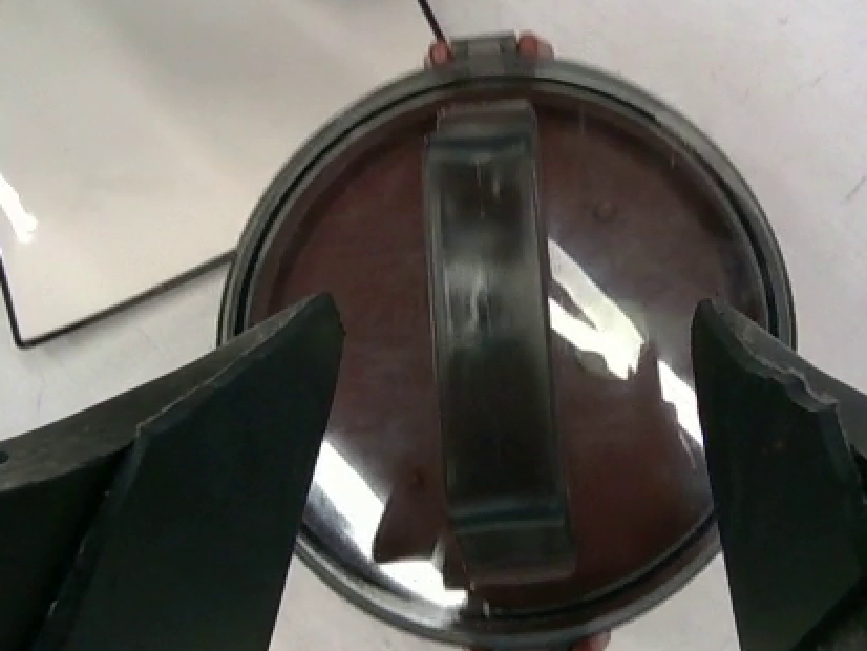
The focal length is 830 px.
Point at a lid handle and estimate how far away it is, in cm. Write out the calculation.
Location: (479, 175)
Edge pixels: (472, 106), (515, 583)
Span in pixels = sqrt((515 - 472)**2 + (583 - 106)**2) = 479 px
Actual span ~ 9.6 cm
Distance from the camera = focal length * actual span / span in pixels = 830 * 9.6 / 479 = 16.6 cm
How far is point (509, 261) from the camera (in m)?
0.155
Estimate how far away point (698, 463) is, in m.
0.199
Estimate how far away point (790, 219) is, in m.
0.359
